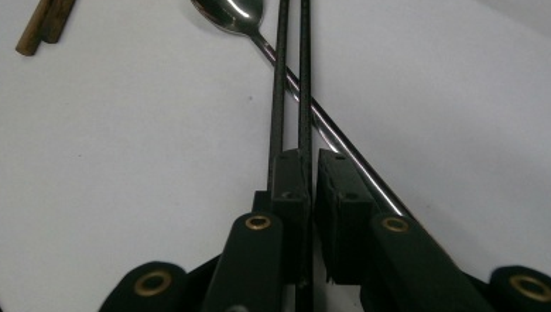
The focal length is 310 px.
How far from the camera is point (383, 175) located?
112 mm

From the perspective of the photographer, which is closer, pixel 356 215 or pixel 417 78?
pixel 356 215

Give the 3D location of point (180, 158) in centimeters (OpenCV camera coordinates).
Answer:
(-3.8, 0.1, 12.4)

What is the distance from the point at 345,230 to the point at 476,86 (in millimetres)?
93

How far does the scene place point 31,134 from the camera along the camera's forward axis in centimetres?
13.8

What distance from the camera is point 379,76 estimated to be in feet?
0.419

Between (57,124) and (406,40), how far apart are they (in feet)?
0.526

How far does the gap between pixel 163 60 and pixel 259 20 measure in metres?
0.049

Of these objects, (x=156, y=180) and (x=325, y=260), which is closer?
(x=325, y=260)

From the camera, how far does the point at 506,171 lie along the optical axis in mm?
107

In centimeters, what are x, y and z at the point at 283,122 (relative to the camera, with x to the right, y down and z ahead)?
(0.3, -1.4, 12.5)

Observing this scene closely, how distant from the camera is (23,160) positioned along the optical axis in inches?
5.25

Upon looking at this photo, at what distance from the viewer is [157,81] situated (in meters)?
0.141

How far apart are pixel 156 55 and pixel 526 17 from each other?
6.59 inches

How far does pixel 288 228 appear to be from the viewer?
0.072 metres

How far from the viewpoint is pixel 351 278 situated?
0.074 meters

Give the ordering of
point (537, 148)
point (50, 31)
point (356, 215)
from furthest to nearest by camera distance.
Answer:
point (50, 31) > point (537, 148) > point (356, 215)
